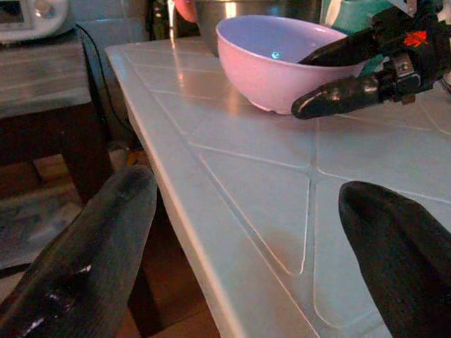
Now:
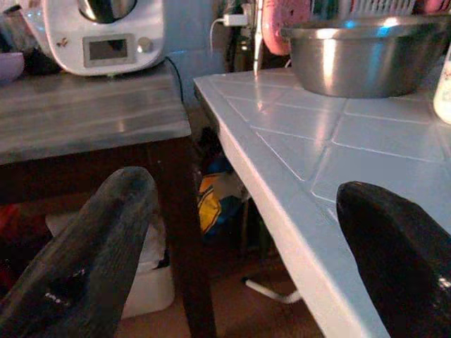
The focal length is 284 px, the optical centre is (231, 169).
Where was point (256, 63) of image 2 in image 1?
[171, 30]
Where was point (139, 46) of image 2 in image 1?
[36, 10]
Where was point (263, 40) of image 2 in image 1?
[175, 6]
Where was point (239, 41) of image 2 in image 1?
[153, 8]
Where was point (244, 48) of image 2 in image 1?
[158, 15]
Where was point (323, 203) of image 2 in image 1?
[201, 149]
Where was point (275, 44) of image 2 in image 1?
[187, 9]
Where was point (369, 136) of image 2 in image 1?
hidden
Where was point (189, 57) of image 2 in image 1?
[103, 25]
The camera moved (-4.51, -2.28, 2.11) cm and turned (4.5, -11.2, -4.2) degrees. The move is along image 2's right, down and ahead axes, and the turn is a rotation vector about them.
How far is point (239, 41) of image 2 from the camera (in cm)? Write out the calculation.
In image 1: (153, 8)
Lens distortion: small
With the camera's turn undone = (153, 8) rotated by (-4.5, 11.2, 4.2) degrees = (222, 37)
Shift in x = 222 - 239 = -17 px
Pixels from centre = 222 - 231 = -9 px
Depth = (focal length * move right - pixels from centre * move ahead) / shift = (284 * (-4.51) - (-9) * 2.11) / (-17) = (-1280.84 - (-18.99)) / (-17) = -1261.85 / (-17) = 74.2 cm
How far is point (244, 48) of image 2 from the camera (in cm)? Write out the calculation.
In image 1: (158, 15)
Lens distortion: small
With the camera's turn undone = (158, 15) rotated by (-4.5, 11.2, 4.2) degrees = (226, 44)
Shift in x = 226 - 244 = -18 px
Pixels from centre = 226 - 231 = -5 px
Depth = (focal length * move right - pixels from centre * move ahead) / shift = (284 * (-4.51) - (-5) * 2.11) / (-18) = (-1280.84 - (-10.55)) / (-18) = -1270.29 / (-18) = 70.6 cm
